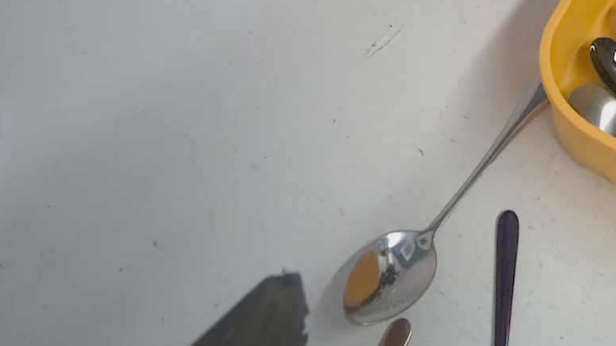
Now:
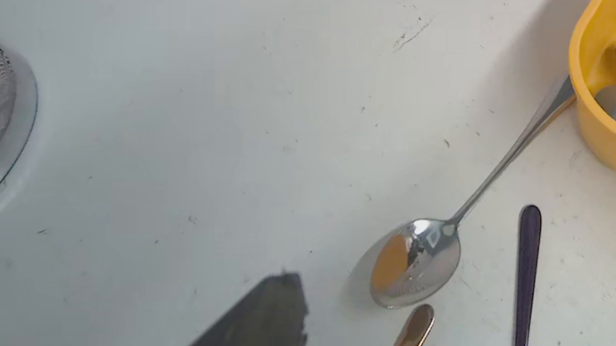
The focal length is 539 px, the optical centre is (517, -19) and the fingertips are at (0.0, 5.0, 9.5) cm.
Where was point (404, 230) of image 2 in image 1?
[377, 243]
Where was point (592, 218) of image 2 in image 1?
[570, 221]
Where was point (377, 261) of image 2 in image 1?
[350, 278]
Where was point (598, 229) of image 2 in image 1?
[576, 231]
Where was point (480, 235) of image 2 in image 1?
[457, 244]
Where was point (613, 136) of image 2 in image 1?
[587, 138]
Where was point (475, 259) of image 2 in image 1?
[451, 269]
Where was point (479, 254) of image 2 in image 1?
[455, 264]
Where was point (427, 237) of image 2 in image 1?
[401, 250]
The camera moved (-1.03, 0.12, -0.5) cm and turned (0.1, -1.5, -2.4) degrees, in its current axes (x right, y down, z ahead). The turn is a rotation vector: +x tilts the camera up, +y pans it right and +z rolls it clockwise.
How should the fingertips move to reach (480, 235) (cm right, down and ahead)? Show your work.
Same point in image 1: (457, 244)
Lens distortion: small
With the camera's turn undone = (457, 244) rotated by (-0.1, 1.5, 2.4) degrees = (460, 242)
Parallax in x = 460 − 480 = -20 px
Pixels from centre = 460 − 517 = -57 px
Depth = (focal length × move right − pixels from centre × move ahead) / parallax = (539 × (-1.03) − (-57) × (-0.5)) / (-20) = (-555.17 − 28.5) / (-20) = -583.67 / (-20) = 29.2 cm
Right of the camera ≈ -2.1 cm
Down from the camera ≈ 12.9 cm
From the fingertips = (right, down, depth) − fingertips = (-2.1, 12.9, 29.2) − (0.0, 5.0, 9.5) = (-2.1, 7.9, 19.7) cm
Between the fingers? no
